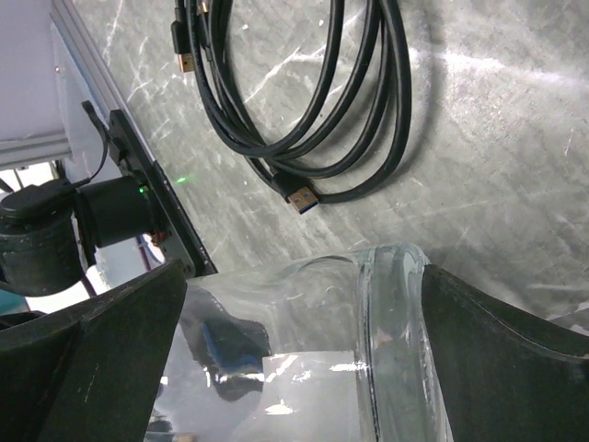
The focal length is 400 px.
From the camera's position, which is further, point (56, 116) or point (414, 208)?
point (56, 116)

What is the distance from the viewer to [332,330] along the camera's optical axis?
0.149m

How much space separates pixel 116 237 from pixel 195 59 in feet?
0.708

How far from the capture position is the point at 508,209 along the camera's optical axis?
140 millimetres

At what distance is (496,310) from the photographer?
90 millimetres

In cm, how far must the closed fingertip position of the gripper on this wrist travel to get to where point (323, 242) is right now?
8.4

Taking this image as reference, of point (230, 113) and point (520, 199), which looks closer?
point (520, 199)

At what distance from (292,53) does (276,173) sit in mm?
64

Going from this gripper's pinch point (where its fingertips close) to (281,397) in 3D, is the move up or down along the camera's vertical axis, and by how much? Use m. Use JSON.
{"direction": "down", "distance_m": 0.049}

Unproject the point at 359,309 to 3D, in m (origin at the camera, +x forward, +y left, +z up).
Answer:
(0.147, -0.024, -0.033)

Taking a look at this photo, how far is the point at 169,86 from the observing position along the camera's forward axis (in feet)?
1.065

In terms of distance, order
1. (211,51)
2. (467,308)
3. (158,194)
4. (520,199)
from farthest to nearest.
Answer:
(158,194), (211,51), (520,199), (467,308)

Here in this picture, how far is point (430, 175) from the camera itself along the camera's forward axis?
0.161 metres

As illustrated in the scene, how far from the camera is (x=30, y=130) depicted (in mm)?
649

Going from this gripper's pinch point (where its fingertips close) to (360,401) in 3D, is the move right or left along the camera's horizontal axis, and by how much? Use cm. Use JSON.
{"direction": "right", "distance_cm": 2.0}

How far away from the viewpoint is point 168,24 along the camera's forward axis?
0.294m

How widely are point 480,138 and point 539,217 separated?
3.4 cm

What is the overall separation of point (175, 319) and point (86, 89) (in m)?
0.462

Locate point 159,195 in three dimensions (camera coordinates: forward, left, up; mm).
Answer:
(398, 131, 25)

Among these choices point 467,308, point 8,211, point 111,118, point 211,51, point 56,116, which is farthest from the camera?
point 56,116

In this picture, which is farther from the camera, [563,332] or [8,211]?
[8,211]

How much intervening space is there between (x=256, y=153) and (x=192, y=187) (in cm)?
15.3

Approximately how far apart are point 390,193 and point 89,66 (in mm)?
430

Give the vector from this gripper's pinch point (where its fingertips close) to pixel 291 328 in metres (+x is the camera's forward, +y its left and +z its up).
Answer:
(0.007, 0.004, -0.024)

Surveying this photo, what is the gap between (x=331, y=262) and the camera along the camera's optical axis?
0.536 ft

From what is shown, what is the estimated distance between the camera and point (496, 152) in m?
0.137

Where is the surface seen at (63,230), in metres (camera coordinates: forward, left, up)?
(0.343, 0.193, -0.008)
